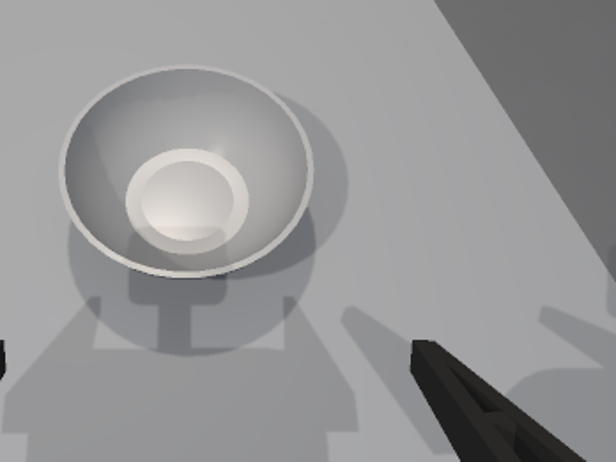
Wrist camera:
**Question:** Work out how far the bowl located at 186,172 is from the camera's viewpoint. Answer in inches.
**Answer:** approx. 14.1 in

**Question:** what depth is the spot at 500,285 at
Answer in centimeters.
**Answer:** approx. 35.9 cm

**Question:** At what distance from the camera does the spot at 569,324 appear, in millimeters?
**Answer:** approx. 354 mm

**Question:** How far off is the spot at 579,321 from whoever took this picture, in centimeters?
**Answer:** approx. 35.6 cm

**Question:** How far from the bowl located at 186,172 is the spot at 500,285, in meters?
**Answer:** approx. 0.173 m

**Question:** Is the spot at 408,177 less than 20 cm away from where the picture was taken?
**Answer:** no

